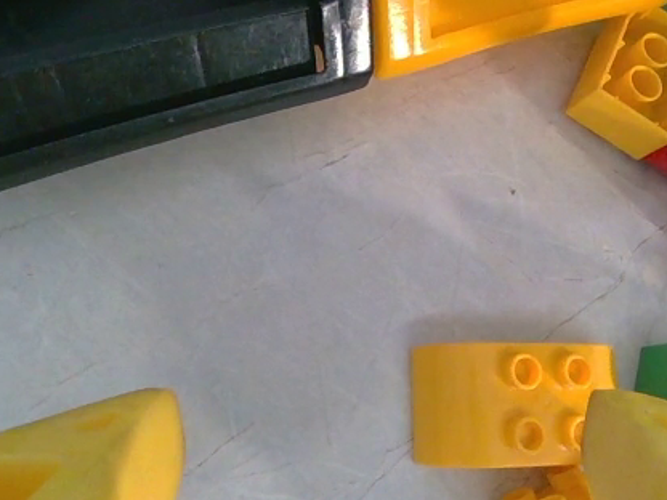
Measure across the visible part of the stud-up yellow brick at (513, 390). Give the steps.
Real span ≈ 3.1 cm
Edge pixels: (513, 343), (513, 465)
Span in the image = 465 - 343 = 122 px
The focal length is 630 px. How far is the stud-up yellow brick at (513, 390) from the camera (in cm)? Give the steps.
Depth = focal length · real span / span in the image = 630 · 3.1 / 122 = 16.0 cm
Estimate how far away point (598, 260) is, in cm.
21.0
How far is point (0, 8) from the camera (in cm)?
17.6
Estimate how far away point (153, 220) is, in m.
0.17
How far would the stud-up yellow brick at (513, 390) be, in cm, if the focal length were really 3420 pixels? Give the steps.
Depth = focal length · real span / span in the image = 3420 · 3.1 / 122 = 86.9 cm
